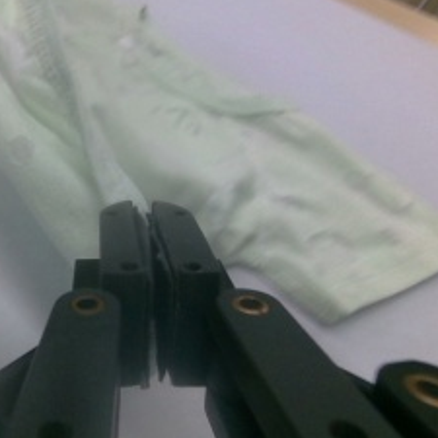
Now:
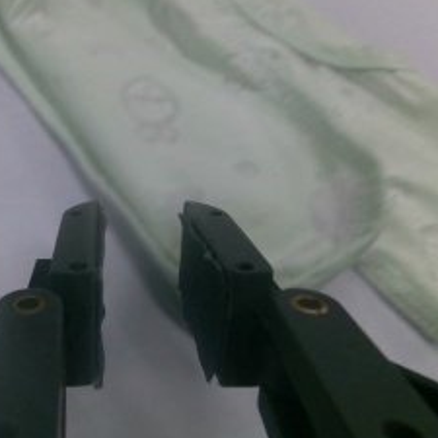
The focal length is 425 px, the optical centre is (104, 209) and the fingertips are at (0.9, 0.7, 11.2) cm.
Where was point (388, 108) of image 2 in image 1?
[281, 143]
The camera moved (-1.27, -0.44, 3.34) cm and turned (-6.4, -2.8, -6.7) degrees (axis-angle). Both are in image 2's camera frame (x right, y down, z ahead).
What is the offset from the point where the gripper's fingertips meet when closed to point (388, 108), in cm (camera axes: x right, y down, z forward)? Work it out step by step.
Same point in image 1: (281, 143)
Lens distortion: small
With the camera's turn undone = (281, 143) rotated by (6.4, 2.8, 6.7) degrees = (320, 115)
Parallax in x = 320 - 388 = -68 px
Pixels from centre = 320 - 104 = 216 px
Depth = (focal length × move right - pixels from centre × move ahead) / parallax = (425 × (-1.27) - 216 × 3.34) / (-68) = (-539.75 - 721.44) / (-68) = -1261.19 / (-68) = 18.5 cm
Right of the camera ≈ 12.5 cm
Down from the camera ≈ -4.5 cm
Offset = (right, down, depth) - fingertips = (12.5, -4.5, 18.5) - (0.9, 0.7, 11.2) = (11.6, -5.2, 7.3) cm
If I closed now, would that point be between the fingertips? no
